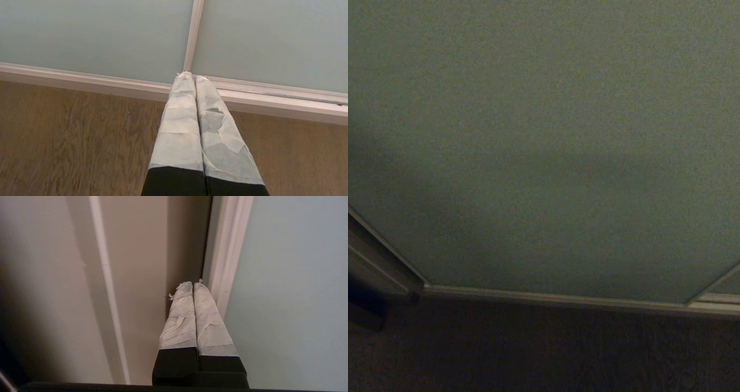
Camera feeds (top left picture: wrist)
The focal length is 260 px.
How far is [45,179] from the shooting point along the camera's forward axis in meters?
0.634

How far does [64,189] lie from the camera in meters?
0.626

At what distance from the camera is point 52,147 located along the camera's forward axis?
0.676 m

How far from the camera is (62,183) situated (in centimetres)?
63.2

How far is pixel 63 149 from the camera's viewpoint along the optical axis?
674mm

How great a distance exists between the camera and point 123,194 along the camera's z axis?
0.627 metres

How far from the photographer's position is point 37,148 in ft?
2.202
